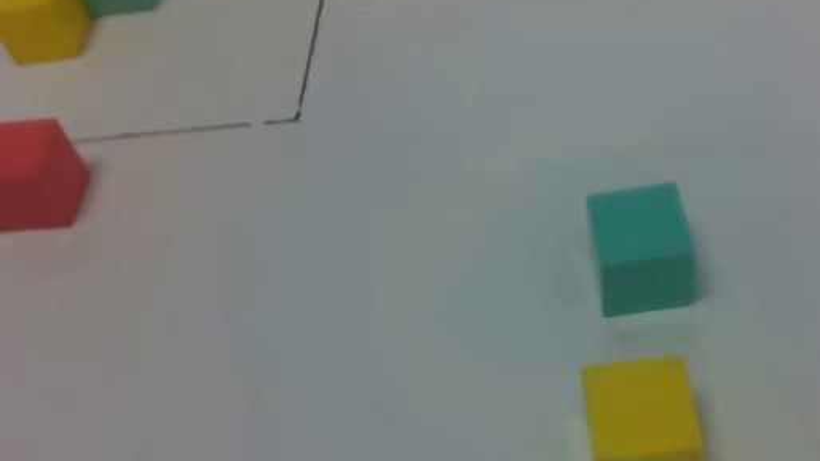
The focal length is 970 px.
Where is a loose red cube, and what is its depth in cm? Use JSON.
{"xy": [40, 174], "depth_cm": 44.1}
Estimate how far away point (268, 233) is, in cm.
45.3
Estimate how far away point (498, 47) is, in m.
0.52
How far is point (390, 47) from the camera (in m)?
0.52
